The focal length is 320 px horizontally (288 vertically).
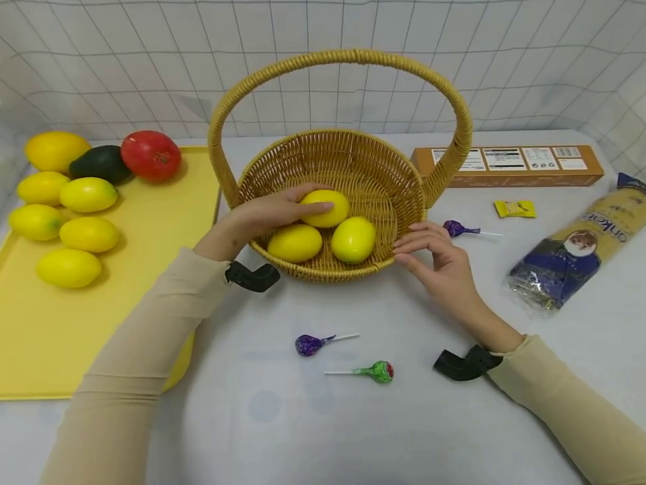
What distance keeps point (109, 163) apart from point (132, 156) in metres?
0.056

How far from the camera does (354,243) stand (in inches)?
16.29

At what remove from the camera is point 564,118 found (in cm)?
58.1

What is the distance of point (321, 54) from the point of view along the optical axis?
22.8cm

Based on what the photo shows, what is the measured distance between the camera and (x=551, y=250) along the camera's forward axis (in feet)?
1.401

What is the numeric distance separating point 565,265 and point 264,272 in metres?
0.383

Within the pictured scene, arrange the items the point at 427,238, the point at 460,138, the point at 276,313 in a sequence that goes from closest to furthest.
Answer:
the point at 460,138, the point at 427,238, the point at 276,313

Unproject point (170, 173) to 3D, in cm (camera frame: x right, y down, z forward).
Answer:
(-24.0, -12.0, 50.9)

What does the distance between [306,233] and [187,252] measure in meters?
0.149

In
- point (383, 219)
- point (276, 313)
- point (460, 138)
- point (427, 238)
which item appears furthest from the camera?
point (383, 219)

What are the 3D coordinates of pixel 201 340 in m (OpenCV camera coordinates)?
(-0.155, 0.138, 0.408)

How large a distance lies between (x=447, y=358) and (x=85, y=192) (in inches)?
21.66

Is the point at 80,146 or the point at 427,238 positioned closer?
the point at 427,238

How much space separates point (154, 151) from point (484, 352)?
1.751ft

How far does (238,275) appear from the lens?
35.9 cm

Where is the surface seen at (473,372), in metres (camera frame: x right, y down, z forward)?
(0.170, 0.162, 0.363)

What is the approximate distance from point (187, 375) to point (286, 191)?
0.273 metres

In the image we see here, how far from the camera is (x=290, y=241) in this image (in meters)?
0.409

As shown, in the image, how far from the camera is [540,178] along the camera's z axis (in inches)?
19.97

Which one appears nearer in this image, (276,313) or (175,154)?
(276,313)

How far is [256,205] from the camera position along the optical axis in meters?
0.365

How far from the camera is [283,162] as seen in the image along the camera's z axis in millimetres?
497
